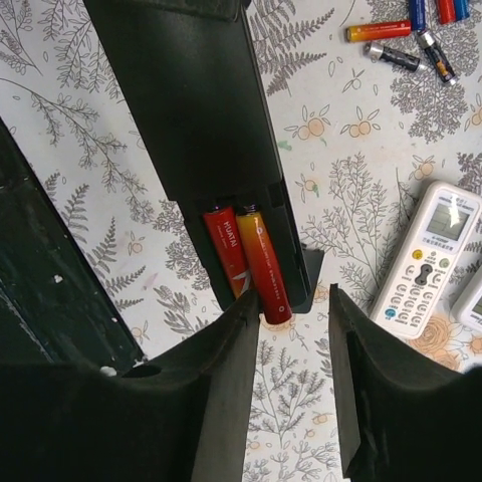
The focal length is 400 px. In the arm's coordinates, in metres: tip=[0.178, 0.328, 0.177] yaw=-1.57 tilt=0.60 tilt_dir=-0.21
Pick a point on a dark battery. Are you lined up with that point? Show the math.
Dark battery: pixel (428, 42)
Spot straight below the gripper: (293, 296)
Error right in the picture ~ 0.114 m
Error up in the picture ~ 0.118 m
Picture right, in the arm's axes = (cos(yaw), sin(yaw)) = (cos(-1.57), sin(-1.57)) = (0.001, -1.000)
Picture up, in the arm's axes = (-sin(yaw), cos(yaw)) = (1.000, 0.001)
Move = error right * picture right + error up * picture up = 0.114 * (0.001, -1.000) + 0.118 * (1.000, 0.001) = (0.118, -0.114) m
Target = tip + move = (0.178, 0.328) + (0.118, -0.114) = (0.296, 0.214) m
Distance to move = sqrt(0.118**2 + (-0.114)**2) = 0.164 m
Lined up (within 0.02 m)? 0.164 >= 0.02, so no
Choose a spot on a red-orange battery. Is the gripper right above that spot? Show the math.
Red-orange battery: pixel (255, 240)
Spot straight below the gripper: (293, 296)
Error right in the picture ~ -0.014 m
Error up in the picture ~ 0.025 m
Picture right, in the arm's axes = (cos(yaw), sin(yaw)) = (cos(-1.57), sin(-1.57)) = (0.001, -1.000)
Picture up, in the arm's axes = (-sin(yaw), cos(yaw)) = (1.000, 0.001)
Move = error right * picture right + error up * picture up = -0.014 * (0.001, -1.000) + 0.025 * (1.000, 0.001) = (0.025, 0.014) m
Target = tip + move = (0.178, 0.328) + (0.025, 0.014) = (0.203, 0.342) m
Distance to move = sqrt(0.025**2 + 0.014**2) = 0.029 m
Lined up (within 0.02 m)? 0.029 >= 0.02, so no
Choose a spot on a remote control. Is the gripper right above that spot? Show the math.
Remote control: pixel (448, 213)
Spot straight below the gripper: (293, 296)
Error right in the picture ~ 0.138 m
Error up in the picture ~ -0.002 m
Picture right, in the arm's axes = (cos(yaw), sin(yaw)) = (cos(-1.57), sin(-1.57)) = (0.001, -1.000)
Picture up, in the arm's axes = (-sin(yaw), cos(yaw)) = (1.000, 0.001)
Move = error right * picture right + error up * picture up = 0.138 * (0.001, -1.000) + (-0.002) * (1.000, 0.001) = (-0.002, -0.138) m
Target = tip + move = (0.178, 0.328) + (-0.002, -0.138) = (0.176, 0.190) m
Distance to move = sqrt((-0.002)**2 + (-0.138)**2) = 0.138 m
Lined up (within 0.02 m)? 0.138 >= 0.02, so no
